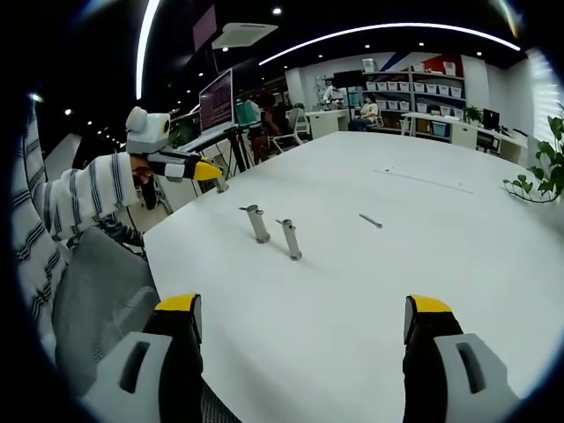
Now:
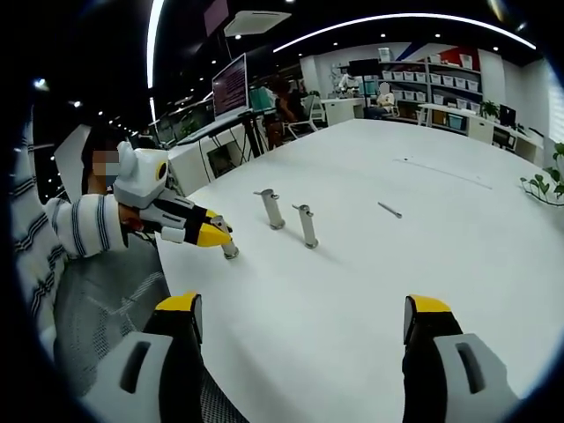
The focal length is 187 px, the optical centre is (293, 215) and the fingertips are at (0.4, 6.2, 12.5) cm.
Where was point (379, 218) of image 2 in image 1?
[361, 228]
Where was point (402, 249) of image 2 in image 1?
[384, 258]
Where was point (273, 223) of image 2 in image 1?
[259, 237]
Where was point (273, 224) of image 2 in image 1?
[259, 238]
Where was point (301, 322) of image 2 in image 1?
[289, 330]
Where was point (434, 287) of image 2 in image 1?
[425, 290]
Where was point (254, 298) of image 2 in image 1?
[242, 308]
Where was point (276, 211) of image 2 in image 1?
[261, 226]
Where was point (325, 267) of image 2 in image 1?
[310, 278]
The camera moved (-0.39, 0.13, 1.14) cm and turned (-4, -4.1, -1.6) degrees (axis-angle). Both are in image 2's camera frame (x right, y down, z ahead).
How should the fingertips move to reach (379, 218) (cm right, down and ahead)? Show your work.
In image 1: (361, 228)
Lens distortion: small
Corrected for the turn = (361, 228) rotated by (4, 4.1, 1.6) degrees = (376, 217)
Shift in x = 376 - 379 = -3 px, too small to triangulate
Estimated depth ≈ 27.4 cm
Right of the camera ≈ 13.6 cm
Down from the camera ≈ 0.4 cm
From the fingertips = (right, down, depth) - fingertips = (13.6, 0.4, 27.4) - (0.4, 6.2, 12.5) = (13.2, -5.8, 14.9) cm
Is that point where the fingertips would close? no
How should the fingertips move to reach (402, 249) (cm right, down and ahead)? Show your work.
In image 1: (384, 258)
Lens distortion: too large to triangulate
Estimated depth ≈ 21.5 cm
Right of the camera ≈ 14.4 cm
Down from the camera ≈ 4.5 cm
From the fingertips = (right, down, depth) - fingertips = (14.4, 4.5, 21.5) - (0.4, 6.2, 12.5) = (14.0, -1.7, 9.0) cm
Is that point where the fingertips would close? no
